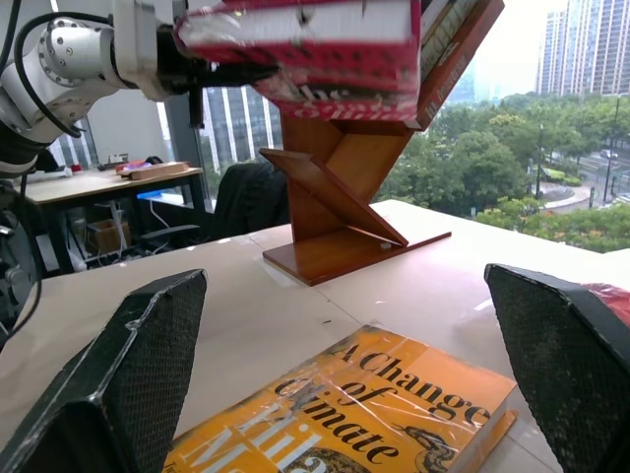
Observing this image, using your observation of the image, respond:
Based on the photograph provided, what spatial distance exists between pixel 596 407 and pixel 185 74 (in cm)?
34.3

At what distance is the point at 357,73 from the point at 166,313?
25.7 centimetres

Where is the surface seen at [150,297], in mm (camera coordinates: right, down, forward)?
(-31, 11, 76)

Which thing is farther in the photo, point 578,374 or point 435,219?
point 435,219

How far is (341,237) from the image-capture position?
26.28 inches

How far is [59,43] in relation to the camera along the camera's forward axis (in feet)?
1.039

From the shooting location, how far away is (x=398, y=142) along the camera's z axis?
60.9cm

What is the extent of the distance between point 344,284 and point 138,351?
1.486 ft

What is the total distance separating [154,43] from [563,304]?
334 millimetres

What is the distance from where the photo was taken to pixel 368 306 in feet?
1.471

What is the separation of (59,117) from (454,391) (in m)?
0.400

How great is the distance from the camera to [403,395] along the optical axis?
10.45 inches

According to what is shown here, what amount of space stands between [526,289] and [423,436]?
182 millimetres

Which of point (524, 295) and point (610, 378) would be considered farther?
point (524, 295)

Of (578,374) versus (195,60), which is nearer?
(578,374)

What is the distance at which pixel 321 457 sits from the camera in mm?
228

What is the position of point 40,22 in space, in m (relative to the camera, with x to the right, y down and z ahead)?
(-0.220, -0.178, 0.316)

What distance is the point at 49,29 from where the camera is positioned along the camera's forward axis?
0.318 metres

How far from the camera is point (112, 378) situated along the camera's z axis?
6.0 centimetres

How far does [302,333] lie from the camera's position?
16.28 inches

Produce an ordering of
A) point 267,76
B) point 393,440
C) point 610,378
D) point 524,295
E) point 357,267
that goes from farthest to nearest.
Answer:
1. point 357,267
2. point 267,76
3. point 393,440
4. point 524,295
5. point 610,378

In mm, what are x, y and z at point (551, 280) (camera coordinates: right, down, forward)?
(49, 8, 79)

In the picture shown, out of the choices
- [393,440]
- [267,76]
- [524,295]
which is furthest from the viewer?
[267,76]
